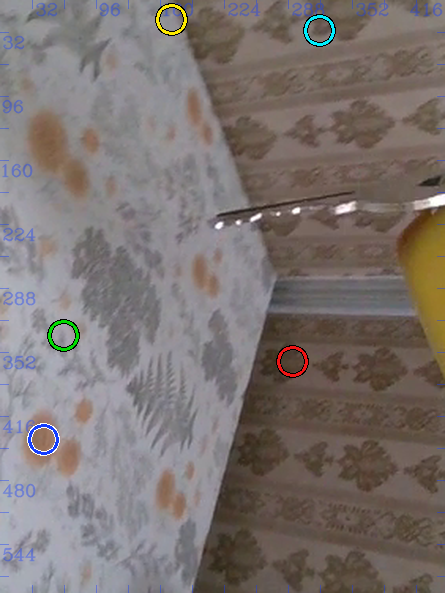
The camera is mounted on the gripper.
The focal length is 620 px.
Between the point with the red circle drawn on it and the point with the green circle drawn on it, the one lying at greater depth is the point with the red circle drawn on it.
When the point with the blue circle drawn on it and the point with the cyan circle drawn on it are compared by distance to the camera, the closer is the point with the blue circle drawn on it.
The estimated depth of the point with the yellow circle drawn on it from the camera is 62.7 centimeters.
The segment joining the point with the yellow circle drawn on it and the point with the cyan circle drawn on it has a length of 15.3 centimeters.
